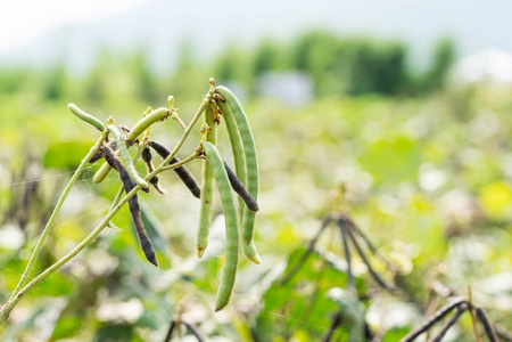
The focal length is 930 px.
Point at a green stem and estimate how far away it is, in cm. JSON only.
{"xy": [57, 212], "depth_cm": 53.1}
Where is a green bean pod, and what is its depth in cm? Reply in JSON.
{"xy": [229, 227], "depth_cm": 51.1}
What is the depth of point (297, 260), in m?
0.819
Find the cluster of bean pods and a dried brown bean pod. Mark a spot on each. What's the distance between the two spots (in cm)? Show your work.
Cluster of bean pods: pixel (209, 172), depth ≈ 55.0 cm
Dried brown bean pod: pixel (131, 204), depth ≈ 52.1 cm
Gap in the image plane ≈ 4.6 cm
Depth gap = 55.0 − 52.1 = 2.9 cm
Distance = √(gap in the image plane² + depth gap²) = √(4.6² + 2.9²) = 5.4 cm
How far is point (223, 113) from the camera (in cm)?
53.3
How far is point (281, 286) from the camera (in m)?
0.816
